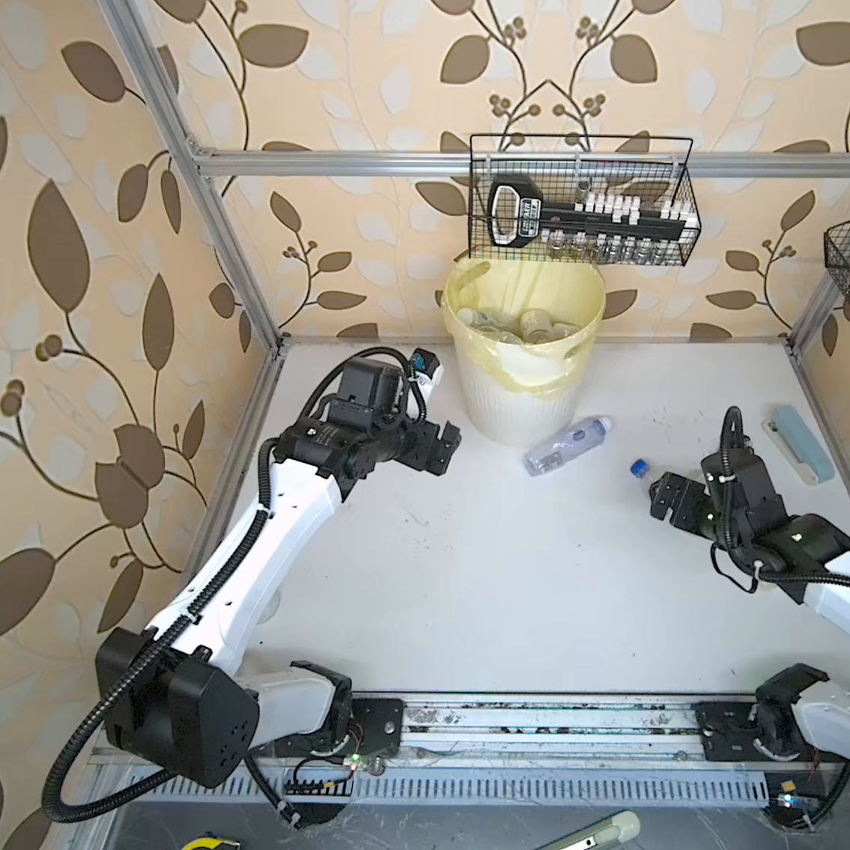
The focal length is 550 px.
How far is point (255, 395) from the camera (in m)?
1.200
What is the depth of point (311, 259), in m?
1.106
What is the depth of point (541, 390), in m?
0.887
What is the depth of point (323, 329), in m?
1.246
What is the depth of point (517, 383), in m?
0.881
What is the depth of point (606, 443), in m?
1.042
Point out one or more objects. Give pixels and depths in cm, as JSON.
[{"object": "white ribbed trash bin", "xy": [517, 397], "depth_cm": 89.5}, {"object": "yellow bin liner bag", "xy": [529, 326], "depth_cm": 98.7}]
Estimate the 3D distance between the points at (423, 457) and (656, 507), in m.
0.322
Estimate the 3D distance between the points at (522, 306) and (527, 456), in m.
0.290
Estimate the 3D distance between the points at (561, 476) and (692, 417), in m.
0.303
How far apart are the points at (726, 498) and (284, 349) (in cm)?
99.6
